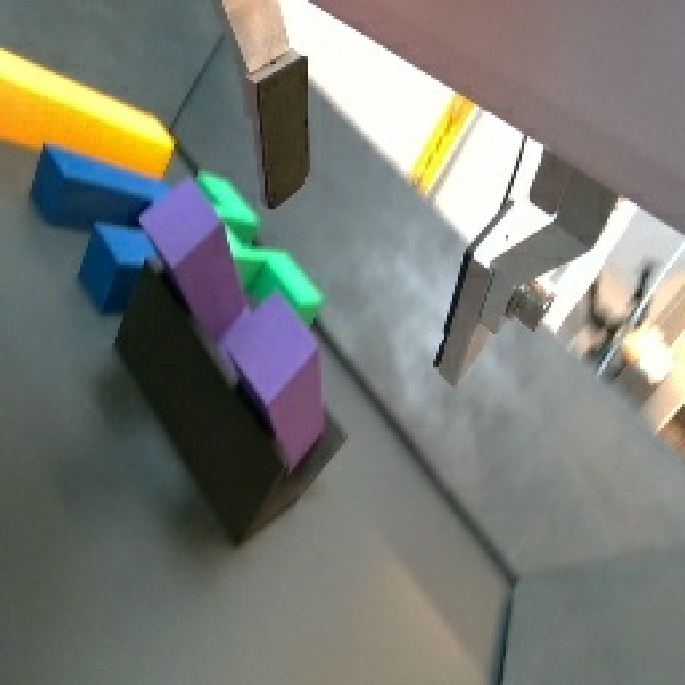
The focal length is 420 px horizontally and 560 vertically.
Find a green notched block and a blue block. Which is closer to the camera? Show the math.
Green notched block: at (282, 271), depth ≈ 40.4 cm
Blue block: at (70, 188), depth ≈ 27.6 cm
Comparison: 27.6 < 40.4
Closer: blue block
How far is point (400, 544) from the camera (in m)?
0.303
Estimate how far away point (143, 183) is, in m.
0.335
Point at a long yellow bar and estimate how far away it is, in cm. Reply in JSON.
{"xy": [38, 105], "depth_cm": 31.1}
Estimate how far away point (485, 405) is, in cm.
42.5
